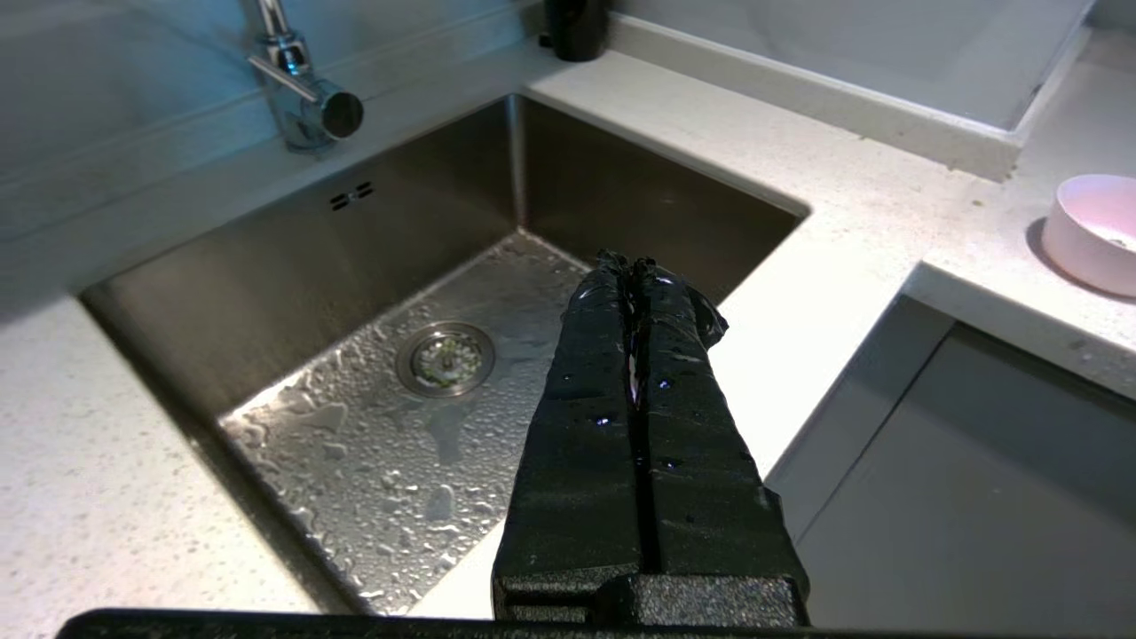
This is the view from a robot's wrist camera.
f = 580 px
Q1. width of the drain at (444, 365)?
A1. About 11.3 centimetres

